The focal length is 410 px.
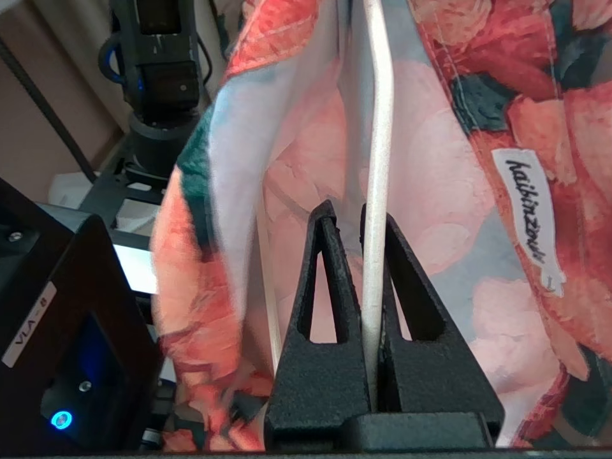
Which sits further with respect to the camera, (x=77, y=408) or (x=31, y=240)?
(x=77, y=408)

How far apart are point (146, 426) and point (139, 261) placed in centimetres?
17.9

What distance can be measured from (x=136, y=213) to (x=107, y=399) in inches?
9.86

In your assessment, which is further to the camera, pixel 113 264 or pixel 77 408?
pixel 77 408

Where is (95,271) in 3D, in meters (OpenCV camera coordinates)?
(-0.128, 0.026, 0.254)

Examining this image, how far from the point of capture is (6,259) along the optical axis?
0.197 metres

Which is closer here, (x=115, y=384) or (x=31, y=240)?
(x=31, y=240)

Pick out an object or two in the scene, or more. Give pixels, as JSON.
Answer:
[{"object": "hanger", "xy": [377, 159]}]

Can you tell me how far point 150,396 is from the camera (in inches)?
16.34

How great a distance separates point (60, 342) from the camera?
232 millimetres

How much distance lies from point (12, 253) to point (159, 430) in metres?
0.279

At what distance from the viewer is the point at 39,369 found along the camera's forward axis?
0.716 feet

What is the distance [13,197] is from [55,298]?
0.055 metres

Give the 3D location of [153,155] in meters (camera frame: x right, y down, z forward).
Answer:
(-0.194, -0.094, 0.527)

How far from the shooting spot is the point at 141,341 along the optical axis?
14.30 inches

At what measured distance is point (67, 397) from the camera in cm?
39.0

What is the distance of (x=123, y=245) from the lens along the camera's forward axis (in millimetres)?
494

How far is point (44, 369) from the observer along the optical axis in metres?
0.222
